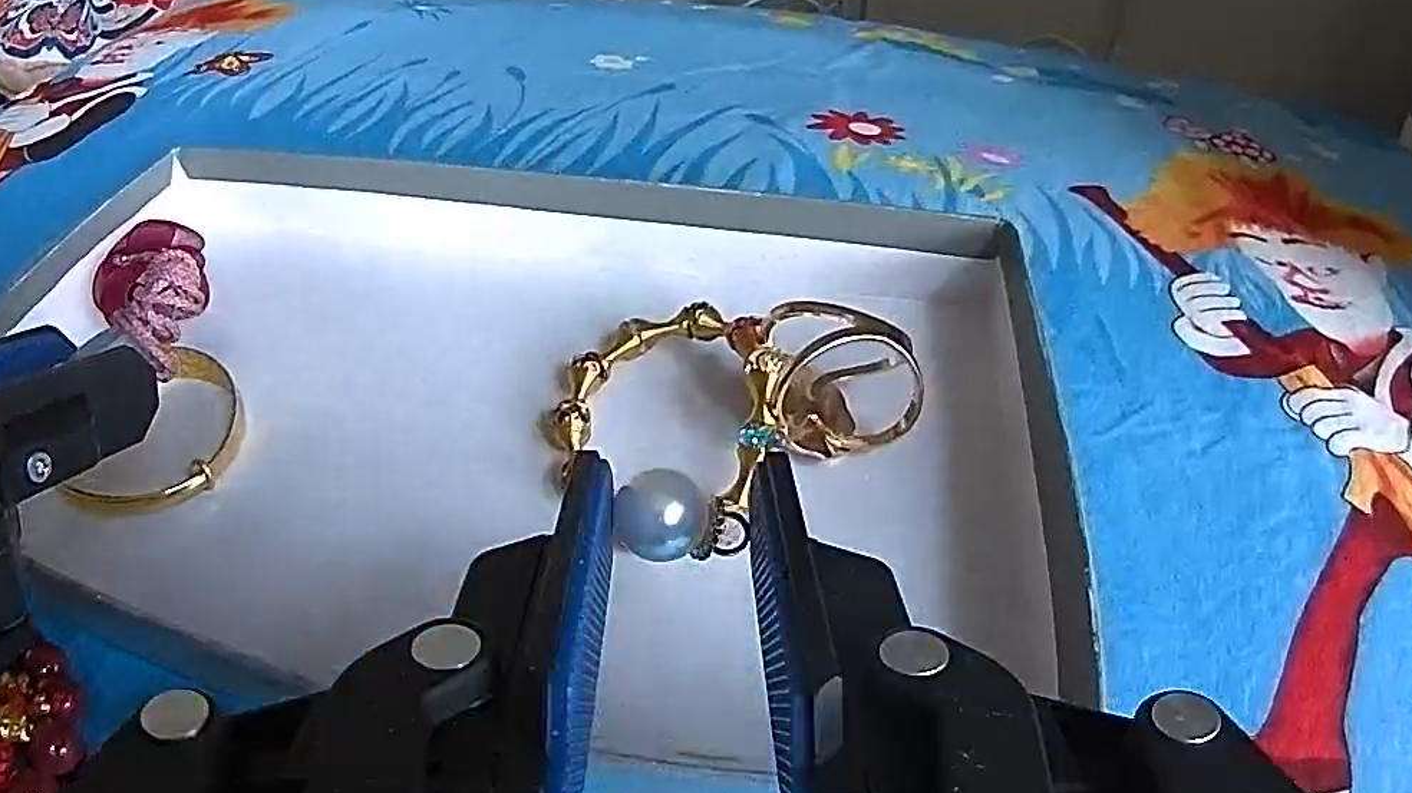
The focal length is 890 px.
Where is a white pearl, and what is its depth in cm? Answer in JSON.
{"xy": [656, 512], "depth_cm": 12.2}
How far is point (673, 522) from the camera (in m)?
0.122
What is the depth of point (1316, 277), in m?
0.286
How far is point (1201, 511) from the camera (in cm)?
19.7
